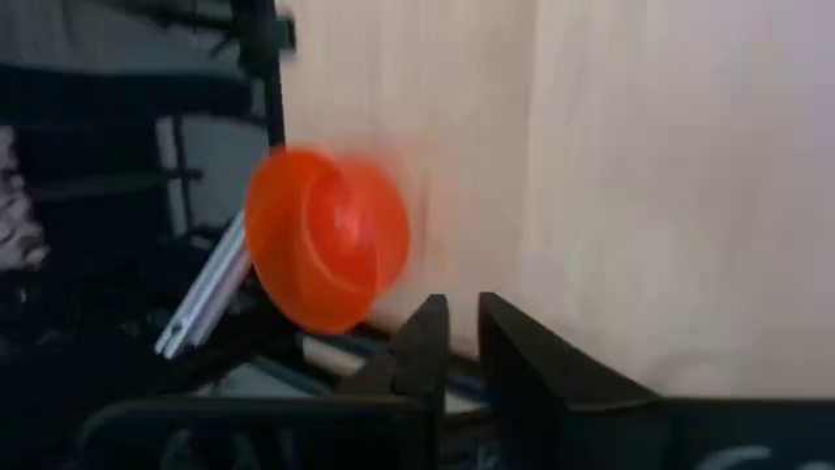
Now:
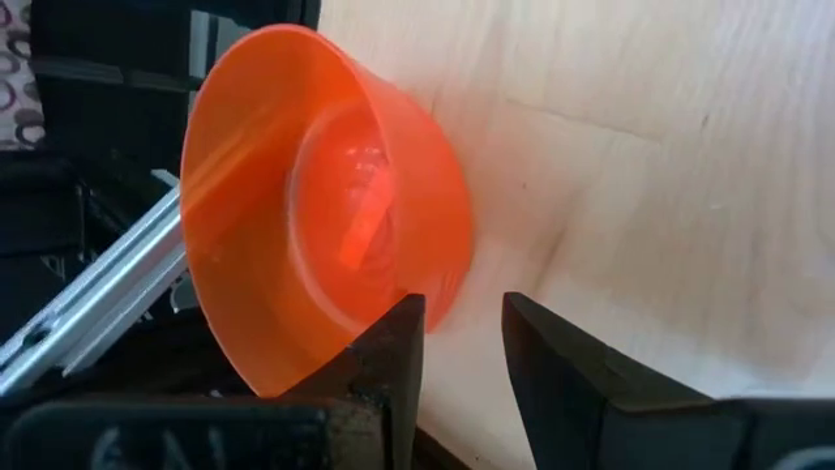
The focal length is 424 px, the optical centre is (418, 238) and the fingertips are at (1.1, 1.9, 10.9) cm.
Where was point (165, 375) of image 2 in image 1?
[241, 338]
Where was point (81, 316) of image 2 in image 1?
[197, 313]
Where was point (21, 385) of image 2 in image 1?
[176, 355]
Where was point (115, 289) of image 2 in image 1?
[212, 293]
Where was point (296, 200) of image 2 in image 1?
[306, 225]
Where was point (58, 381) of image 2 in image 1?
[193, 350]
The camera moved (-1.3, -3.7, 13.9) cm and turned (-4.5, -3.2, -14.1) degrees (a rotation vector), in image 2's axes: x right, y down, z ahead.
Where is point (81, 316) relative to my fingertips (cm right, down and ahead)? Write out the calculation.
In image 1: (197, 313)
Lens distortion: small
With the camera's turn undone = (197, 313) rotated by (4.5, 3.2, 14.1) degrees = (220, 227)
Shift in x = 220 - 81 = 139 px
Pixels from centre = 220 - 418 = -198 px
Depth = (focal length * move right - pixels from centre * move ahead) / shift = (424 * (-1.3) - (-198) * 13.9) / 139 = (-551.2 - (-2752.2)) / 139 = 2201 / 139 = 15.8 cm
Right of the camera ≈ -12.7 cm
Down from the camera ≈ 3.0 cm
From the fingertips = (right, down, depth) - fingertips = (-12.7, 3.0, 15.8) - (1.1, 1.9, 10.9) = (-13.8, 1.1, 4.9) cm
Between the fingers? no
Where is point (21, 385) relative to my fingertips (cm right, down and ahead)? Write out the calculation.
In image 1: (176, 355)
Lens distortion: small
With the camera's turn undone = (176, 355) rotated by (4.5, 3.2, 14.1) degrees = (193, 261)
Shift in x = 193 - 21 = 172 px
Pixels from centre = 193 - 418 = -225 px
Depth = (focal length * move right - pixels from centre * move ahead) / shift = (424 * (-1.3) - (-225) * 13.9) / 172 = (-551.2 - (-3127.5)) / 172 = 2576.3 / 172 = 15.0 cm
Right of the camera ≈ -14.2 cm
Down from the camera ≈ 5.3 cm
From the fingertips = (right, down, depth) - fingertips = (-14.2, 5.3, 15.0) - (1.1, 1.9, 10.9) = (-15.3, 3.4, 4.1) cm
Between the fingers? no
